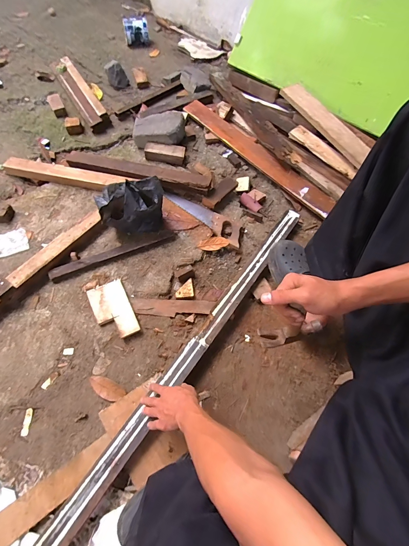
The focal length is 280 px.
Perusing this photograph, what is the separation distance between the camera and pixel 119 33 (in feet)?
4.949

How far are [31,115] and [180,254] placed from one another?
96.0cm

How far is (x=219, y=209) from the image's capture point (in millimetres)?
1006

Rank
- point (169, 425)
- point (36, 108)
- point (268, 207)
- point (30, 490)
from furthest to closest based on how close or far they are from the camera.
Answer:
point (36, 108)
point (268, 207)
point (30, 490)
point (169, 425)

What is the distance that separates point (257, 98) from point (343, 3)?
0.435 m

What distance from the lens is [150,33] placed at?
5.016 ft

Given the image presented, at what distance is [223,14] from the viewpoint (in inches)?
57.50

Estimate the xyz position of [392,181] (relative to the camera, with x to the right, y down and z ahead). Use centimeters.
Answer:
(27.3, -13.2, 39.9)

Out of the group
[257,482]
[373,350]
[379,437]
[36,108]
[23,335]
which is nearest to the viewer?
[257,482]

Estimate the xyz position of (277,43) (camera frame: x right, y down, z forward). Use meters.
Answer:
(0.340, -1.058, 1.273)

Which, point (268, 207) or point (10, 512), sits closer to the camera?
point (10, 512)

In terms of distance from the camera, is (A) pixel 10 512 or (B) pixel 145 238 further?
(B) pixel 145 238

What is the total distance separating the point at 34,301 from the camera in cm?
79.7

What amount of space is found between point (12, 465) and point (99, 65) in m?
1.673

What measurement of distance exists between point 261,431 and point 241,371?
0.485ft

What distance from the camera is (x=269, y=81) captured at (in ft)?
4.117

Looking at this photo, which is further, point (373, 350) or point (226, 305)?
point (226, 305)

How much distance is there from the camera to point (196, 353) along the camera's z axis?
71.8 centimetres

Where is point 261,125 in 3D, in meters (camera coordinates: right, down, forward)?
(0.228, -0.586, 1.099)

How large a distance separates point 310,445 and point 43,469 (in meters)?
0.590

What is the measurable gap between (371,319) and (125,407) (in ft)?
1.878

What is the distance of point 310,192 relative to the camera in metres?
1.013

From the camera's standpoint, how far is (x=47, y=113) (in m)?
1.201
